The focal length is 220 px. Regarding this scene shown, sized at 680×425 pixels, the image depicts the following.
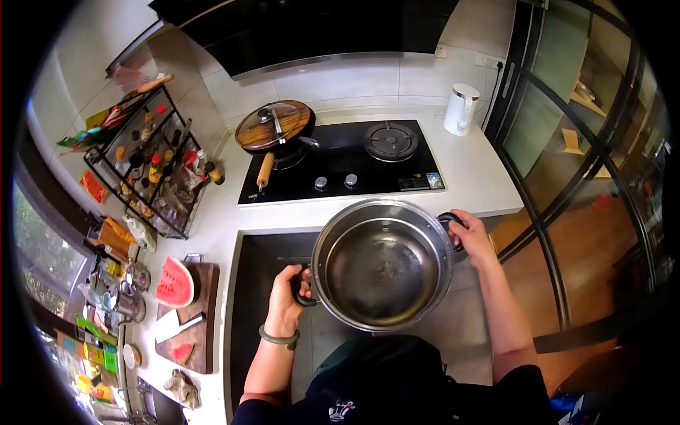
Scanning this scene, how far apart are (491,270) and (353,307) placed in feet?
1.002

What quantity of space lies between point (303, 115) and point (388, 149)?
0.354 m

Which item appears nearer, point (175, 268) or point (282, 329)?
point (282, 329)

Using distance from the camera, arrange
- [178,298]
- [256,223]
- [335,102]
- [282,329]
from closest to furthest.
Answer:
1. [282,329]
2. [178,298]
3. [256,223]
4. [335,102]

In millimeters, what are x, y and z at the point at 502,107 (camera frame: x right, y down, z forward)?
(858, -534, 887)

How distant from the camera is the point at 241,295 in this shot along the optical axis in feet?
3.138

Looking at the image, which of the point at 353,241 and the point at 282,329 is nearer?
the point at 282,329

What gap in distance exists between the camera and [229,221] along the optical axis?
743 millimetres

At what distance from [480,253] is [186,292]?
779 millimetres

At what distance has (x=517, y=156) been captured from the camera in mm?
952

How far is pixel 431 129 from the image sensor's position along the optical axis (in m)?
0.955

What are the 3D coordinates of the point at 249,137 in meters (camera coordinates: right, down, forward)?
(-0.366, -0.251, 0.732)

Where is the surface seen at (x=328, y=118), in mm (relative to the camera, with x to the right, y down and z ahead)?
(-93, -447, 1070)

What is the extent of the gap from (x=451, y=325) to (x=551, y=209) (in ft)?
2.929

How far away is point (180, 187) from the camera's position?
73.3 centimetres

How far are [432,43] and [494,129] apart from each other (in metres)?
0.660

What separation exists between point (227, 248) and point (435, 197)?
0.763 meters

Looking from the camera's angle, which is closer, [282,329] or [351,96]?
[282,329]

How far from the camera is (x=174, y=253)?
0.670 meters

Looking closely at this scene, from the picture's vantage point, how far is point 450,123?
0.898m

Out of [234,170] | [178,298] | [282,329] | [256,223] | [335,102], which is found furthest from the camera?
[335,102]

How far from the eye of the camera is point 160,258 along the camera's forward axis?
25.19 inches

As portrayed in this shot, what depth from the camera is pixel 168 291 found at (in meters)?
0.475
